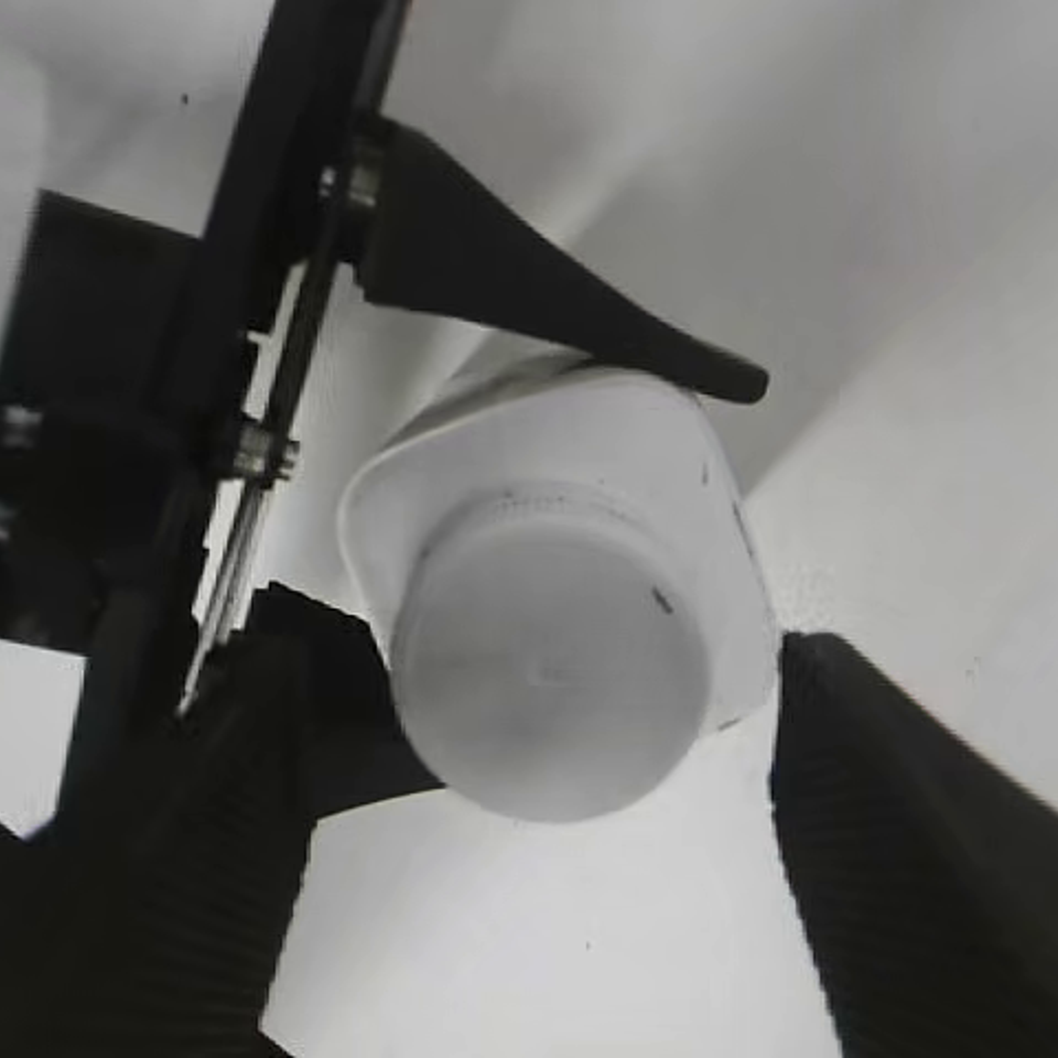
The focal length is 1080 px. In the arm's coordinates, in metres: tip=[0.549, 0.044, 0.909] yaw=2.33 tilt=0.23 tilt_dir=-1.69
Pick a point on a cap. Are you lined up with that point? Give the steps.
Cap: pixel (545, 662)
Where the gripper would land: (553, 689)
Error right in the image ≈ -0.001 m
Error up in the image ≈ 0.004 m
Image right, in the arm's axes = (cos(yaw), sin(yaw)) = (cos(2.33), sin(2.33)) = (-0.688, 0.725)
Image up, in the arm's axes = (-sin(yaw), cos(yaw)) = (-0.725, -0.688)
Move = error right × image right + error up × image up = -0.001 × (-0.688, 0.725) + 0.004 × (-0.725, -0.688) = (-0.002, -0.003) m
Target = tip + move = (0.549, 0.044) + (-0.002, -0.003) = (0.547, 0.041) m
Length of the move = √((-0.002)² + (-0.003)²) = 0.004 m
Lined up (within 0.02 m)? 0.004 < 0.02, so yes
